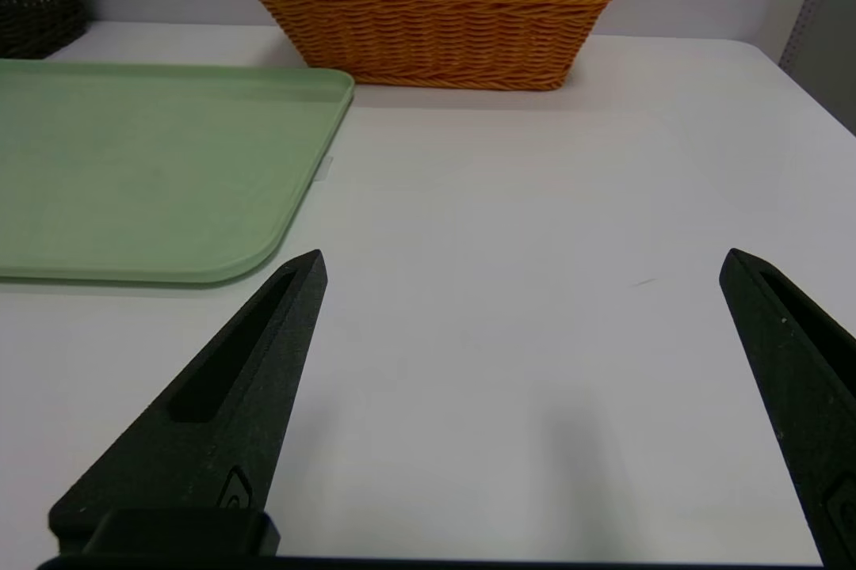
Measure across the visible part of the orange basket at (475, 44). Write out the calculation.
True span ≈ 23.5 cm
Edges: (294, 45), (581, 45)
Span in pixels = 581 - 294 = 287 px
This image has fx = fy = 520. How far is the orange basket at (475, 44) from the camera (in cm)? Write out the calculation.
Depth = focal length × true span / span in pixels = 520 × 23.5 / 287 = 42.6 cm
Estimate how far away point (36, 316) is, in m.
0.241
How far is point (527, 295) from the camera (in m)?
0.258
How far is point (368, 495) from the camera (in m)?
0.183
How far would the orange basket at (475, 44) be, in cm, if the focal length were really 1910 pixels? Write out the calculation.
Depth = focal length × true span / span in pixels = 1910 × 23.5 / 287 = 156.4 cm
